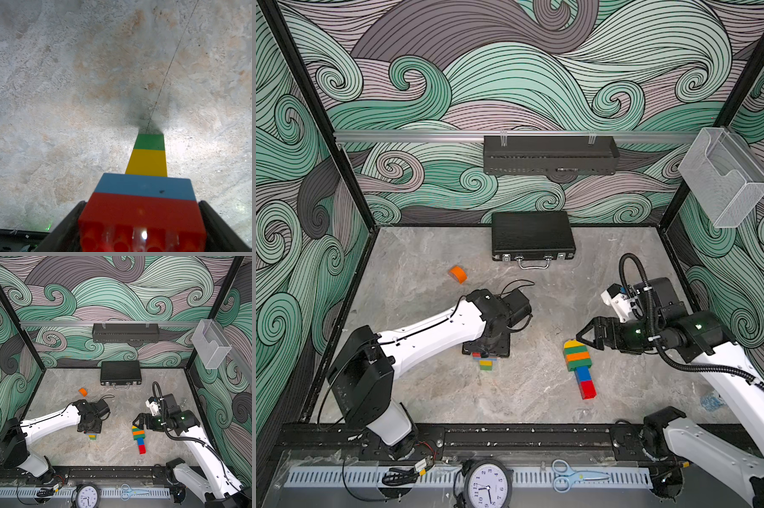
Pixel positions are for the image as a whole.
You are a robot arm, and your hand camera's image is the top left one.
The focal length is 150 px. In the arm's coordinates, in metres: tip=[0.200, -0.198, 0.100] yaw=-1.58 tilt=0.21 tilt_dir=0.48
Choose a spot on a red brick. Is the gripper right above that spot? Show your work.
Red brick: at (141, 213)
Where the gripper would land: (142, 206)
Offset right in the picture ≈ 0.001 m
Offset up in the picture ≈ 0.012 m (as if seen from straight overhead; perspective puts the point's pixel below the landing spot)
Picture right, in the arm's axes = (cos(yaw), sin(yaw)) = (cos(-1.58), sin(-1.58)) = (-0.009, -1.000)
Picture up, in the arm's axes = (-sin(yaw), cos(yaw)) = (1.000, -0.009)
Move = offset right × picture right + offset up × picture up = 0.001 × (-0.009, -1.000) + 0.012 × (1.000, -0.009) = (0.012, -0.001) m
Goal = tip + move = (0.200, -0.198) + (0.012, -0.001) = (0.212, -0.199) m
Length of the move = √(0.012² + (-0.001)²) = 0.012 m
Lined up (within 0.02 m)? 0.012 < 0.02, so yes
